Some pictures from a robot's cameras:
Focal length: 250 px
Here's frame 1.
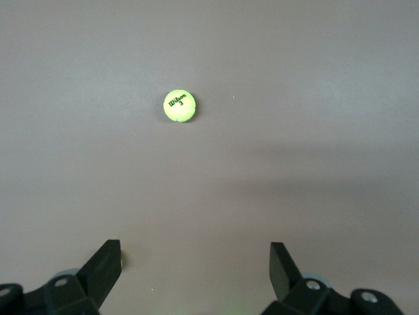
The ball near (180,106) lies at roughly 527 mm from the camera.
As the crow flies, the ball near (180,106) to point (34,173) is 400 mm.
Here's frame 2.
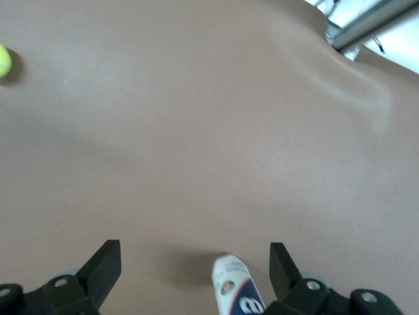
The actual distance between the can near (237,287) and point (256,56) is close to 427 mm.
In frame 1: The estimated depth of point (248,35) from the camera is 562 mm.
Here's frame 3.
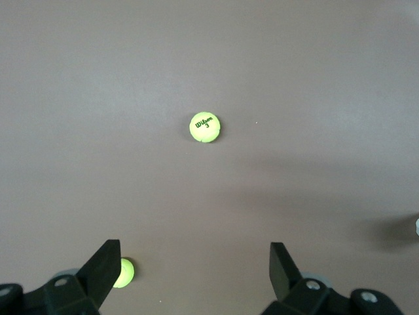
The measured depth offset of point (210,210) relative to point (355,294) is 541 mm.
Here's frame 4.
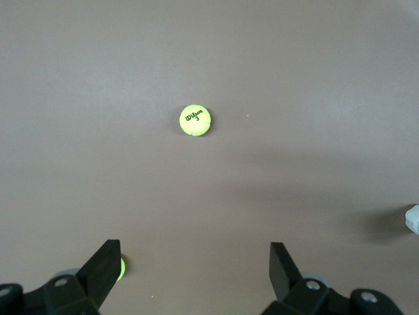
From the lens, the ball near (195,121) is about 541 mm away.
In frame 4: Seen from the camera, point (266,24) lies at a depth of 568 mm.
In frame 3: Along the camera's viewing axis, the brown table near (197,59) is 594 mm out.
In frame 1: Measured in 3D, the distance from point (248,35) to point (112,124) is 370 mm.
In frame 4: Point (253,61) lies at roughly 580 mm from the camera.
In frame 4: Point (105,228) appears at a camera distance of 644 mm.
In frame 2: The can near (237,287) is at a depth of 413 mm.
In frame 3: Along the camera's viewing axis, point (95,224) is 654 mm out.
